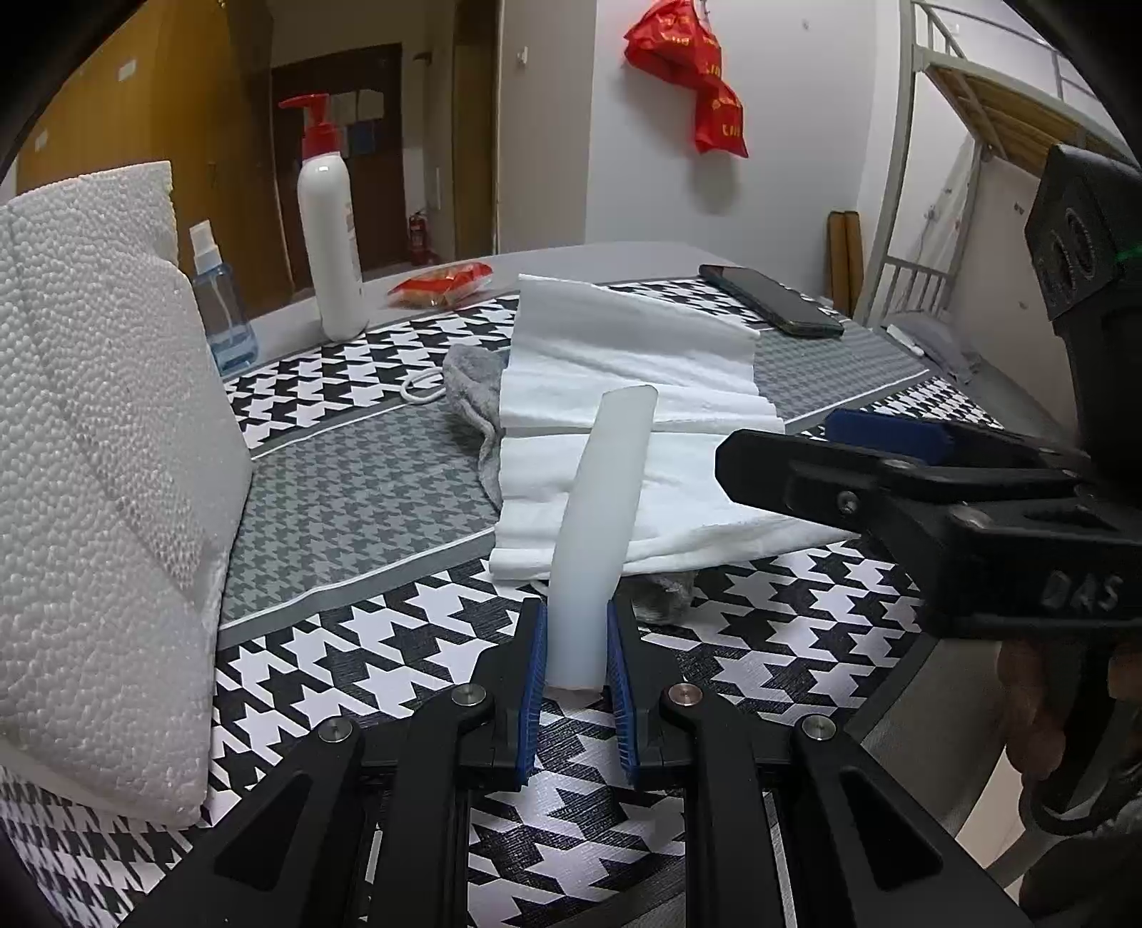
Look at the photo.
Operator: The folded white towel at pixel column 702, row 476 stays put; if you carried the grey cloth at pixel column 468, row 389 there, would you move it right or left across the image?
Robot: Right.
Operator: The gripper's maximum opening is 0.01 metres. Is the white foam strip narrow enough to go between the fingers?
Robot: Nope.
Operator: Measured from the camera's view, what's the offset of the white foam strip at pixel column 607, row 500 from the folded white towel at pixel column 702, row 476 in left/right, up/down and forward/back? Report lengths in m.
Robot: 0.037 metres left, 0.008 metres down, 0.022 metres back.
